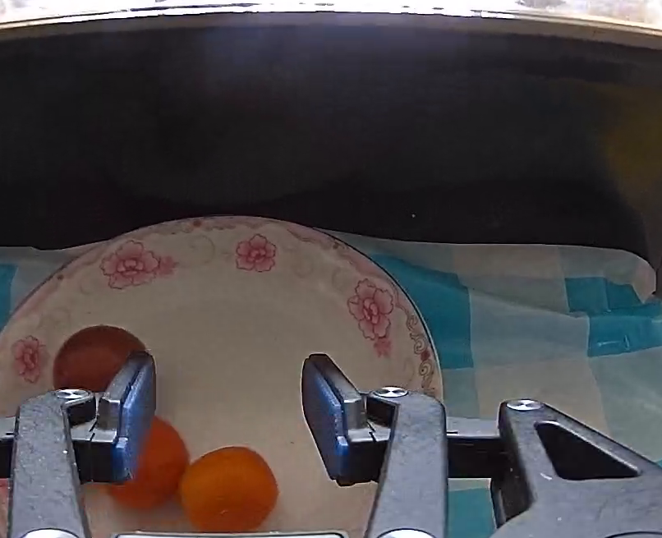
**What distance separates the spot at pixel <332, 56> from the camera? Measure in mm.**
roughly 222 mm

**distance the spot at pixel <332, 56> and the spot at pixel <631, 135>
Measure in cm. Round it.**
roughly 14 cm

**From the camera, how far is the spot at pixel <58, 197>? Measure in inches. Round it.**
roughly 11 in

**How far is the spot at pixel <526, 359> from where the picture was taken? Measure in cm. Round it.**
roughly 26 cm

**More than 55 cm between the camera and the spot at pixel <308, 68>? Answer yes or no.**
no

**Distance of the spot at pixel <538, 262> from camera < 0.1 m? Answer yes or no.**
no

